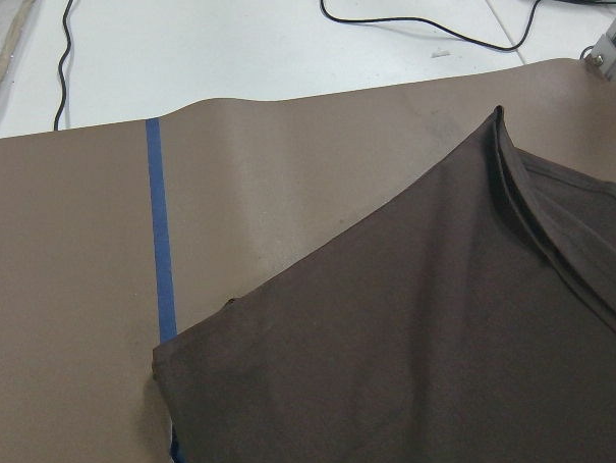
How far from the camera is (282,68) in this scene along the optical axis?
0.541m

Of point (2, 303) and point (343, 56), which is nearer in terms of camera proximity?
point (2, 303)

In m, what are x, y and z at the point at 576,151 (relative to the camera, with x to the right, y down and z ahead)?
(0.204, -0.061, 0.360)

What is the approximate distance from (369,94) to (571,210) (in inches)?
6.86

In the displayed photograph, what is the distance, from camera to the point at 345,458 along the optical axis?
25.2 cm

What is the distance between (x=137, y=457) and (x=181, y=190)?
17.1cm

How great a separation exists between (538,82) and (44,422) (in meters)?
0.428

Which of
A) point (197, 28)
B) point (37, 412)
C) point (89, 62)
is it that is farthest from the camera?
point (197, 28)

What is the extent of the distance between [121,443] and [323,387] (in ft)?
0.372

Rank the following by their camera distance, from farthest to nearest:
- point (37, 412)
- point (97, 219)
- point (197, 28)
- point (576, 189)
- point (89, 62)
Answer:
point (197, 28) > point (89, 62) > point (576, 189) > point (97, 219) > point (37, 412)

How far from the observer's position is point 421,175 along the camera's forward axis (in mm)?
346

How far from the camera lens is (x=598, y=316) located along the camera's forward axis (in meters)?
0.293

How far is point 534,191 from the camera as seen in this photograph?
1.116ft

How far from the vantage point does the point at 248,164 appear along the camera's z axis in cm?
34.6

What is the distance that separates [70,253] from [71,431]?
111 millimetres

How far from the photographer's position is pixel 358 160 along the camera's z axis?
351mm

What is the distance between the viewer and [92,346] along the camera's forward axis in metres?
0.278

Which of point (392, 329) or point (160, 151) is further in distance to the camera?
point (160, 151)

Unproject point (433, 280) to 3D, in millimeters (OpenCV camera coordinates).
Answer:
(81, 32, 304)

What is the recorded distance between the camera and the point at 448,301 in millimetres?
298

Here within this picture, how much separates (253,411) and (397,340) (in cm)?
9.4

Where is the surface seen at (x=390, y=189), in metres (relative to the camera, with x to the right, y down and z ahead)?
(0.059, -0.030, 0.339)

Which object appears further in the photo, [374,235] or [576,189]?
[576,189]
